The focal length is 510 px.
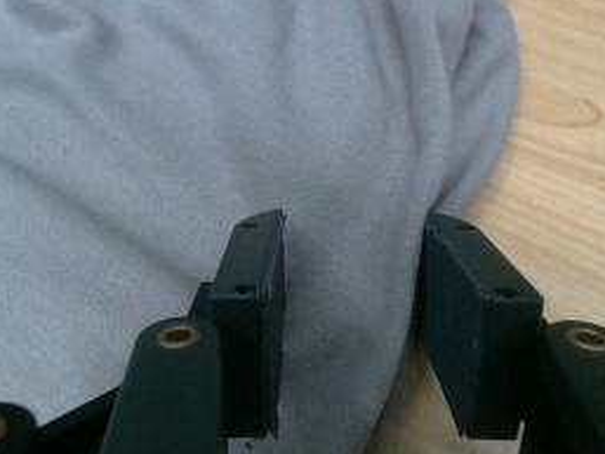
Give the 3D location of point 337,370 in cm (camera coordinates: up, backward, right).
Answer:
(-2.4, -8.5, 0.6)

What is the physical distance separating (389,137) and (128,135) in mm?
59

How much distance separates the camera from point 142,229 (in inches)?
3.97

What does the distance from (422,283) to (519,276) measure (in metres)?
0.02

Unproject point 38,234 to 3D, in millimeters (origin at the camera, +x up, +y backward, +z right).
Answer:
(-1, -100, -52)

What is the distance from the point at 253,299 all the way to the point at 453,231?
1.54 inches

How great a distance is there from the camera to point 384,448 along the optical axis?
0.09 meters

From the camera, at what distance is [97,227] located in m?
0.10

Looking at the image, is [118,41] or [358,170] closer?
[358,170]

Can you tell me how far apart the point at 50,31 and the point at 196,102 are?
5.8 centimetres

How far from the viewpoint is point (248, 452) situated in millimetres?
80

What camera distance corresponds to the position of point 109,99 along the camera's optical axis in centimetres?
12.5

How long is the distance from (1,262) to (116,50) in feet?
0.23

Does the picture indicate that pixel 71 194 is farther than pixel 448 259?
Yes

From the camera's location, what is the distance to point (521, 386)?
72mm

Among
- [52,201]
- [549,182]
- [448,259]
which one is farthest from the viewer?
[549,182]

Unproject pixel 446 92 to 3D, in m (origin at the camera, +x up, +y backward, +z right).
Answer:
(0.031, -0.117, 0.033)

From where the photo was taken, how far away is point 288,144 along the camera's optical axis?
114mm

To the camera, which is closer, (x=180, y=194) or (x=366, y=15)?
(x=180, y=194)

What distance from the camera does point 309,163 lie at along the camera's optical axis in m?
0.11

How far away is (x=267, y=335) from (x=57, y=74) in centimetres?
10.0

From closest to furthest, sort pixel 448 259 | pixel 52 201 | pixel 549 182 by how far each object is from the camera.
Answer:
pixel 448 259
pixel 52 201
pixel 549 182

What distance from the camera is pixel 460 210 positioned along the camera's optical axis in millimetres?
105
